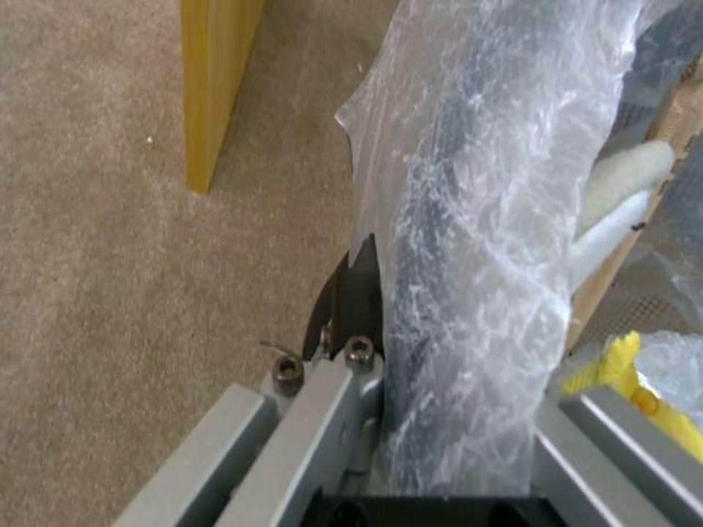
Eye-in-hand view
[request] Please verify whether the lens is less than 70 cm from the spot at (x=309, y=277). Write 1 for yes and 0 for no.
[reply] 1
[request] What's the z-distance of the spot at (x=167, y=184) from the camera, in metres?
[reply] The camera is 0.413 m from the spot at (x=167, y=184).
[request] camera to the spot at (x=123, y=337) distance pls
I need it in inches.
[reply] The spot at (x=123, y=337) sits about 13.5 in away.
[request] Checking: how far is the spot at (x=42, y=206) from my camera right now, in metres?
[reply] 0.360 m from the camera.
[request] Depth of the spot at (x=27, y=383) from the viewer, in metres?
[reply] It's about 0.304 m away.
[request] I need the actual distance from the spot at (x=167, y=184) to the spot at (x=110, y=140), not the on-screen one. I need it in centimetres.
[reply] Best guess: 7.4 cm.
